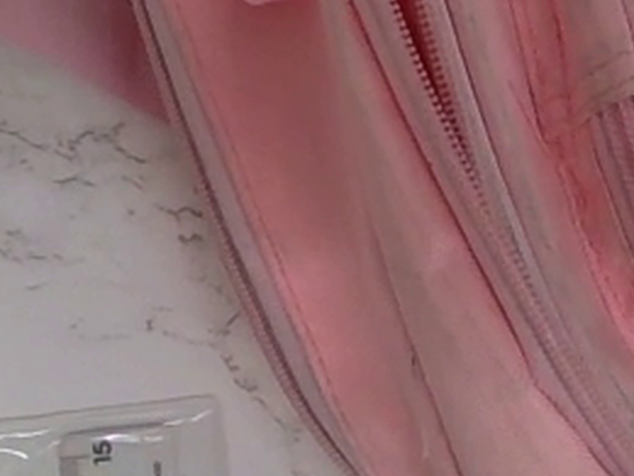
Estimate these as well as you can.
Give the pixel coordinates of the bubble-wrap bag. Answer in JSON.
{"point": null}

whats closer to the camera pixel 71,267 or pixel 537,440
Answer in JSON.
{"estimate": "pixel 537,440"}

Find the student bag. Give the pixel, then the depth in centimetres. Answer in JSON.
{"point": [579, 125], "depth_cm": 18.5}

